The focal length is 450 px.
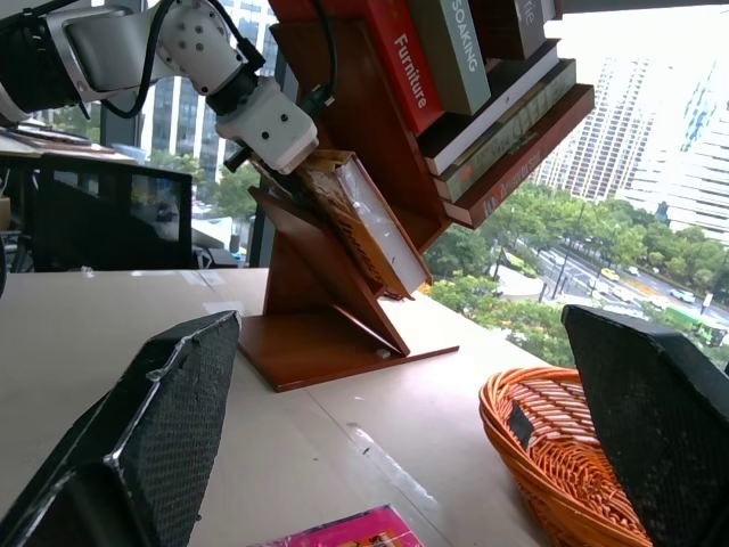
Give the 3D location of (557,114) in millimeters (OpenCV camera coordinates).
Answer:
(196, -156, 439)

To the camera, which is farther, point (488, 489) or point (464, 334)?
point (464, 334)

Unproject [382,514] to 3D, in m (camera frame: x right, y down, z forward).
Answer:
(0.016, 0.161, 0.296)

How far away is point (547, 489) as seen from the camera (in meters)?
0.275

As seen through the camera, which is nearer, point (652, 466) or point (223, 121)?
point (652, 466)

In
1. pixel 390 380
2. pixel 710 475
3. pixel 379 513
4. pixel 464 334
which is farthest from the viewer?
pixel 464 334

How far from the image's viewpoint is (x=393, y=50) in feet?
1.166

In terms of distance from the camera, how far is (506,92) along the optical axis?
0.412 m

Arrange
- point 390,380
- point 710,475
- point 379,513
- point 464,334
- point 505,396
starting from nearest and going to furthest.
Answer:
point 710,475
point 379,513
point 505,396
point 390,380
point 464,334

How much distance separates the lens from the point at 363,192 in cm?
37.2

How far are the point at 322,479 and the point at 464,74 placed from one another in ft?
1.127

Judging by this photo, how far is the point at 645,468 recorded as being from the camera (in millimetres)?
72

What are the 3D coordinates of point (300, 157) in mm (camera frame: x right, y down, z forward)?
(-47, -92, 362)

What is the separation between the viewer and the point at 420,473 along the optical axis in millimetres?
374

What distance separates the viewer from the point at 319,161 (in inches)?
14.78

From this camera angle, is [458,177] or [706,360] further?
[458,177]

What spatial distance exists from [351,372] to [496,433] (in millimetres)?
210

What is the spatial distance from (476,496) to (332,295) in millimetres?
335

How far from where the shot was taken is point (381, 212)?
1.278ft

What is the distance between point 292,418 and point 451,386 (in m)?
0.210

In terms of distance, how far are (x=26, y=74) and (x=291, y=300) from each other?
373 mm

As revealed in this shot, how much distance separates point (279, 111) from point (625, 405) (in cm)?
32.1

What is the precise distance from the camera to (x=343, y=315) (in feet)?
2.105
